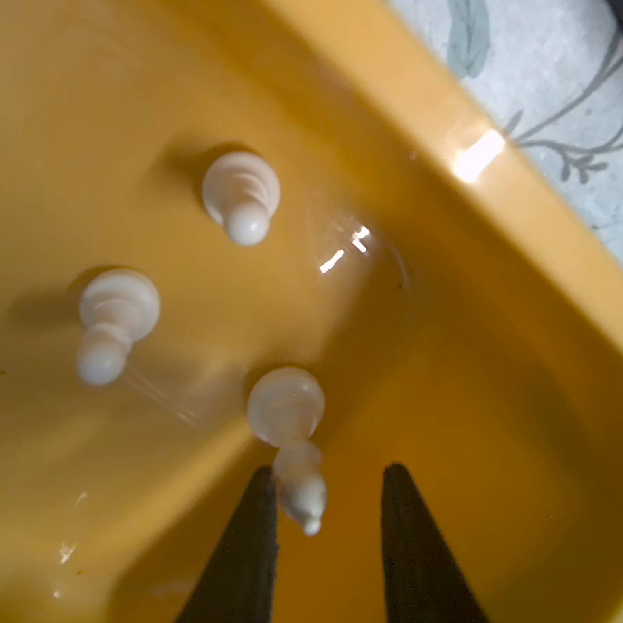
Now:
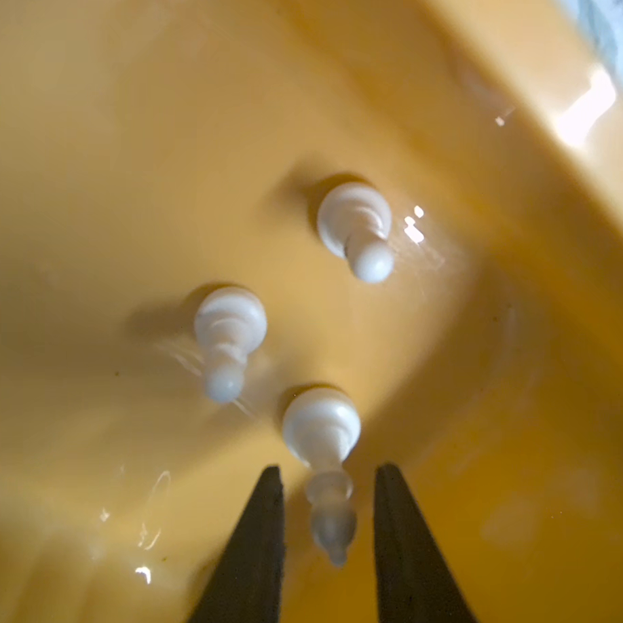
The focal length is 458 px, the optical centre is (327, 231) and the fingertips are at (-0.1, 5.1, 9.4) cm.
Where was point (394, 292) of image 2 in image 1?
[293, 263]
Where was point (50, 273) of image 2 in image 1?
out of view
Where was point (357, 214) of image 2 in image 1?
[237, 180]
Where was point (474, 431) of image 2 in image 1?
[396, 399]
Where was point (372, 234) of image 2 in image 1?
[249, 197]
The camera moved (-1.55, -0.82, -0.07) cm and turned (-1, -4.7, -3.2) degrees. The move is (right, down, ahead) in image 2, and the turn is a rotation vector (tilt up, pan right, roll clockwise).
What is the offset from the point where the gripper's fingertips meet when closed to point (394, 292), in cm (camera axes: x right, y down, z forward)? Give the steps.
In image 1: (293, 263)
Lens distortion: small
Corrected for the turn = (293, 263) rotated by (1, 4.7, 3.2) degrees = (329, 254)
Parallax in x = 329 - 394 = -65 px
Pixels from centre = 329 - 327 = 2 px
Depth = (focal length * move right - pixels from centre * move ahead) / parallax = (458 * (-1.55) - 2 * (-0.07)) / (-65) = (-709.9 - (-0.14)) / (-65) = -709.76 / (-65) = 10.9 cm
Right of the camera = (x - centre x) * depth / focal length = (394 - 327) * 10.9 / 458 = 1.6 cm
Down from the camera = (y - centre y) * depth / focal length = (292 - 231) * 10.9 / 458 = 1.5 cm
Offset = (right, down, depth) - fingertips = (1.6, 1.5, 10.9) - (-0.1, 5.1, 9.4) = (1.7, -3.6, 1.5) cm
Between the fingers? no
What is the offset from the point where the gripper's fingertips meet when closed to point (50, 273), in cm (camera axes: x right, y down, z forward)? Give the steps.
In image 1: out of view, so can't triangulate
Depth ~ 9.9 cm
Right of the camera = (x - centre x) * depth / focal length = (50 - 327) * 9.9 / 458 = -6.0 cm
Down from the camera = (y - centre y) * depth / focal length = (273 - 231) * 9.9 / 458 = 0.9 cm
Offset = (right, down, depth) - fingertips = (-6.0, 0.9, 9.9) - (-0.1, 5.1, 9.4) = (-5.9, -4.2, 0.5) cm
Between the fingers? no
